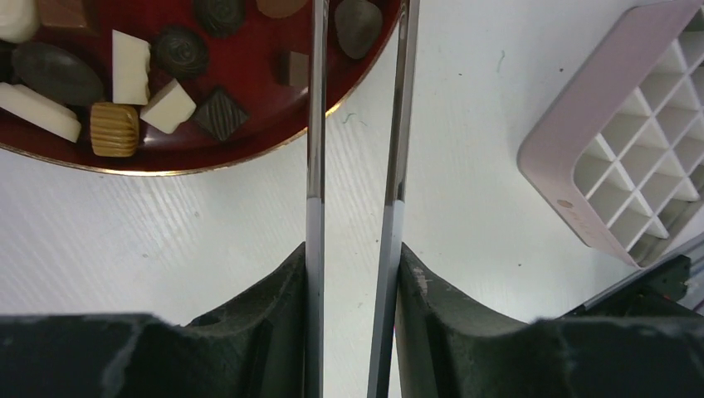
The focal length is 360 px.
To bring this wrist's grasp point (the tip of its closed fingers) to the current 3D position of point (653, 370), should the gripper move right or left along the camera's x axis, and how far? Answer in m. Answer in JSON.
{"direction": "right", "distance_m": 0.028}

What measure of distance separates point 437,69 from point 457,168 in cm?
8.3

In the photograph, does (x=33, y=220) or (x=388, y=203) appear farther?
(x=33, y=220)

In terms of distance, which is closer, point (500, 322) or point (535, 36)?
point (500, 322)

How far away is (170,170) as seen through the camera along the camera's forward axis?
203 mm

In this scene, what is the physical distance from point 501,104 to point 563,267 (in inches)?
8.33

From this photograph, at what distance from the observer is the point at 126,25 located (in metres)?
0.194

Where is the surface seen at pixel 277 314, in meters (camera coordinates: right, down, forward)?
(-0.017, 0.024, 0.074)

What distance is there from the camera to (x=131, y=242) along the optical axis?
23.3 cm

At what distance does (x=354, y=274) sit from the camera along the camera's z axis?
0.988 feet

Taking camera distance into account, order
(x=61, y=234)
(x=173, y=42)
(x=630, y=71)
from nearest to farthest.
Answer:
(x=173, y=42)
(x=61, y=234)
(x=630, y=71)

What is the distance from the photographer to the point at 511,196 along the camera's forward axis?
33.6cm

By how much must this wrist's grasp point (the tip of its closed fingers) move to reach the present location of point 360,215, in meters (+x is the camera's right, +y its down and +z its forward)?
(0.004, -0.006, 0.137)

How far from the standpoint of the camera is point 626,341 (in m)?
0.033

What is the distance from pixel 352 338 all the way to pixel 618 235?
0.275 meters

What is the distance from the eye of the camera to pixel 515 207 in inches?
13.45

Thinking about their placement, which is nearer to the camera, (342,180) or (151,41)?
(151,41)

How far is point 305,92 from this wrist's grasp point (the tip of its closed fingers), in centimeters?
12.8

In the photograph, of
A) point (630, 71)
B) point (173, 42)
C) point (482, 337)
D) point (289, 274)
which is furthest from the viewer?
point (630, 71)

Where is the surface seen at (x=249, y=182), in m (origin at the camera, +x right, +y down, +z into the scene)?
(-0.075, -0.013, 0.247)

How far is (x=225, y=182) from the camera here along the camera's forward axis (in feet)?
0.792

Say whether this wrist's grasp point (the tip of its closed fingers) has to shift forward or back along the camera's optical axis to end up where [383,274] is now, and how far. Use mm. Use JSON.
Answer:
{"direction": "back", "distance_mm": 36}

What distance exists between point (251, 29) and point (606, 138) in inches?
11.80

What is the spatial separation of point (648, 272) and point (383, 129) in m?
0.429

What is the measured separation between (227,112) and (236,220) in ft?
0.259

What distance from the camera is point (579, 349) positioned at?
0.033 meters

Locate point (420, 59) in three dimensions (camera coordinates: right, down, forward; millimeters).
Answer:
(46, -104, 262)
